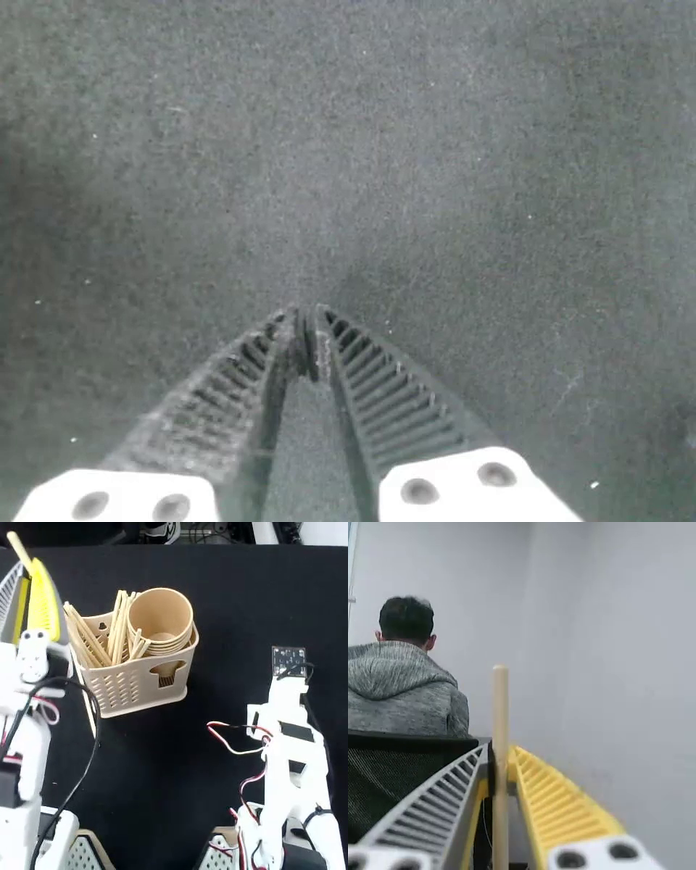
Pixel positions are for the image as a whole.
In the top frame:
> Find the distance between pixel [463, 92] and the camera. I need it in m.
I'd estimate 0.152 m.
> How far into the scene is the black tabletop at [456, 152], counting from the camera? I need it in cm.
Somewhere near 15.1 cm.
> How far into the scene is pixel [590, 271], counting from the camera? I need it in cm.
15.2 cm, roughly.
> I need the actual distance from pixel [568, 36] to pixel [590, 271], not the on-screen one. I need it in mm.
Estimated: 74 mm.
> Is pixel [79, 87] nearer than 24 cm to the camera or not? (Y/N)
Y.
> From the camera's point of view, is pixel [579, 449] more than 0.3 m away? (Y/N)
N.
